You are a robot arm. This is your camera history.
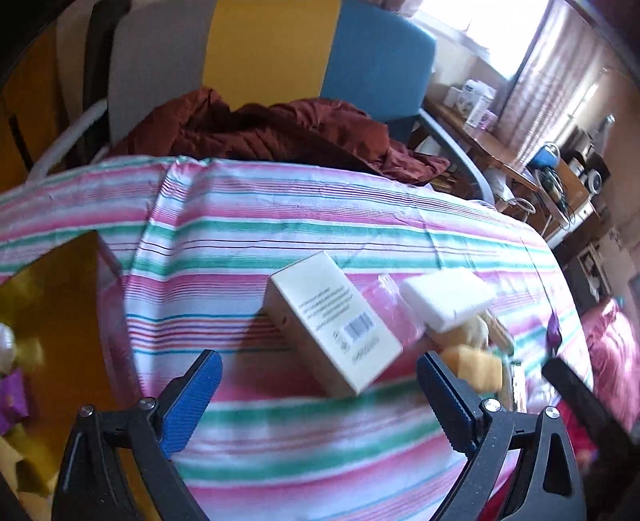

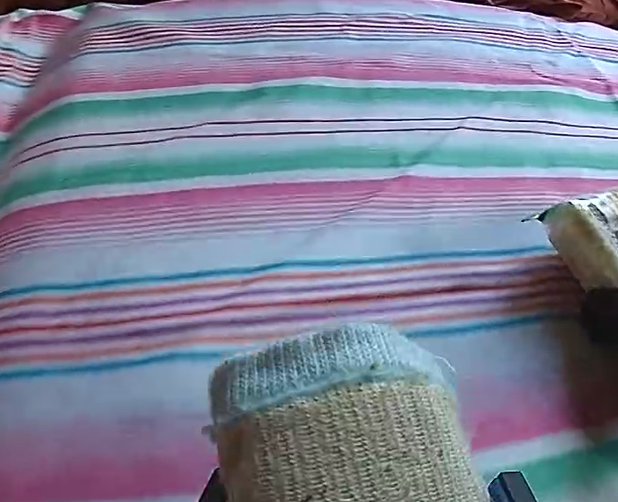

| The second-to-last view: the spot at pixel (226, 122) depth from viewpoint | 363 mm. |
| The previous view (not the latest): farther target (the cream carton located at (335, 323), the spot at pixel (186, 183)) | The spot at pixel (186, 183). |
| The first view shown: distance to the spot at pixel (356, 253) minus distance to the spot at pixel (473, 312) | 74 mm. |
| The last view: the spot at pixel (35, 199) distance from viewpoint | 199 mm. |
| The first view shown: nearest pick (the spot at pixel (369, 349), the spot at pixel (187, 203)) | The spot at pixel (369, 349). |
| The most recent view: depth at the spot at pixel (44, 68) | 276 mm. |
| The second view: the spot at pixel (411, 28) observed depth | 305 mm. |
